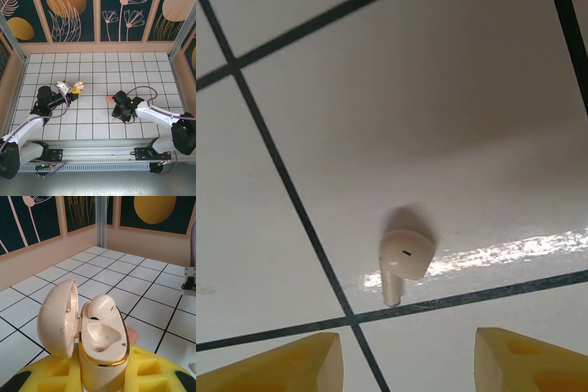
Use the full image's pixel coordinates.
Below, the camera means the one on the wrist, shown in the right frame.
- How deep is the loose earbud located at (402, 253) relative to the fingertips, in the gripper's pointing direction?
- Around 1.8 in.
